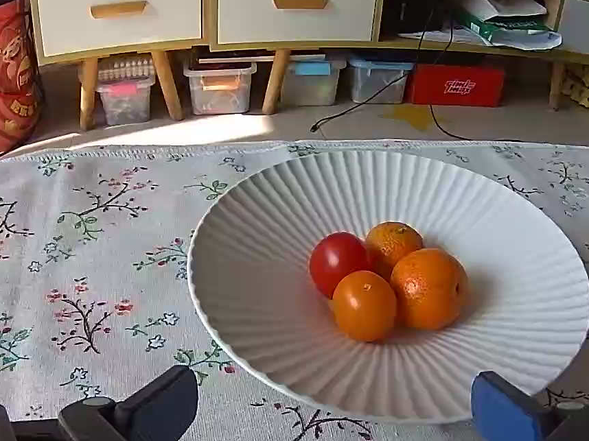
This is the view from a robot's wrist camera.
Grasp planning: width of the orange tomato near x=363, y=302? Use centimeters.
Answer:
3.0 centimeters
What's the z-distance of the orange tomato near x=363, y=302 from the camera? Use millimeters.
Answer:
It's about 235 millimeters away.
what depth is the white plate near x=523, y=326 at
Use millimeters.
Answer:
Estimated at 244 millimeters.
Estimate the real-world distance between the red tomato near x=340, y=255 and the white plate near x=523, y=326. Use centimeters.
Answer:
Best guess: 9.9 centimeters.
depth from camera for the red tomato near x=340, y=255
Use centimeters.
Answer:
Approximately 25.8 centimeters.
